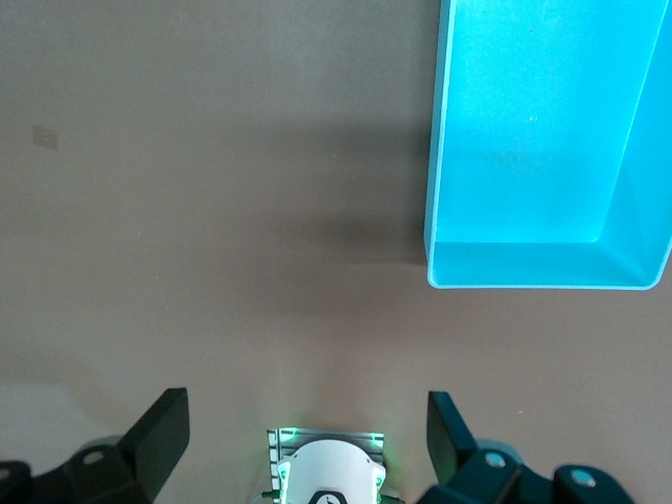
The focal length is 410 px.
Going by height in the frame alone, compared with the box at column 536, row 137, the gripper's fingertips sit lower.
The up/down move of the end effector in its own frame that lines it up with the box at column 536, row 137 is 6.2 inches up.
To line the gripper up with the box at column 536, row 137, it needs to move 9.3 inches right.
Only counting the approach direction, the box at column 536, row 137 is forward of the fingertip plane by 12.2 inches.
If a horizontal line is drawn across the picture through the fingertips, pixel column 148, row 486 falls below it.
